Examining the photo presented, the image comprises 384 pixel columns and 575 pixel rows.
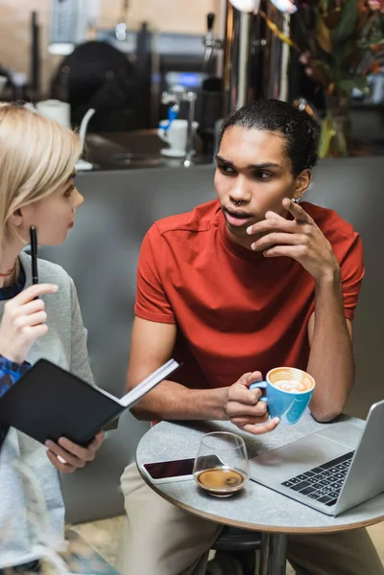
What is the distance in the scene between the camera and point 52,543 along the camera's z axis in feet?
4.28

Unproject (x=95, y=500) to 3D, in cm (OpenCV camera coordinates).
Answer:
(-28, 63, 238)

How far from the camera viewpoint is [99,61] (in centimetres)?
460

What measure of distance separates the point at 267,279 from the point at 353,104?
233 centimetres

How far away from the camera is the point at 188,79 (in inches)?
197

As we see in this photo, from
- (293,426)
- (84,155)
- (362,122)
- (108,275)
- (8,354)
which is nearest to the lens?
(8,354)

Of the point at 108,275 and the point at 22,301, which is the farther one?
the point at 108,275

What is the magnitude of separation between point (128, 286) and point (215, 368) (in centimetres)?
56

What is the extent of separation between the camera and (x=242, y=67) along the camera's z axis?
2.70 metres

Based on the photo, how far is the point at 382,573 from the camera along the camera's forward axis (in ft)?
5.41

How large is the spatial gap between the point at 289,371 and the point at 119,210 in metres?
0.93

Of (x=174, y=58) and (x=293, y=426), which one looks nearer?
(x=293, y=426)

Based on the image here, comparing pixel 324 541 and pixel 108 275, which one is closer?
pixel 324 541

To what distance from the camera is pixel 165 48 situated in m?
5.48

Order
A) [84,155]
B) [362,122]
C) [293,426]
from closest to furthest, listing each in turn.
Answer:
[293,426] → [84,155] → [362,122]

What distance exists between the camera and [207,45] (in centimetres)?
282

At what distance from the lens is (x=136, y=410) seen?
166 centimetres

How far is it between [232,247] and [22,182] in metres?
0.60

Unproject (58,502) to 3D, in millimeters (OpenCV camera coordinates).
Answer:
(-236, 379, 1420)

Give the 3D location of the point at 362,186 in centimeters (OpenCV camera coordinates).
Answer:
(53, -32, 252)

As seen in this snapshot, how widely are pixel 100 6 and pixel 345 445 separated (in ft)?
15.9

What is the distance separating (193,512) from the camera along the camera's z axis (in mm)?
1269

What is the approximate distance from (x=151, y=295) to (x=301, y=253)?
36 centimetres
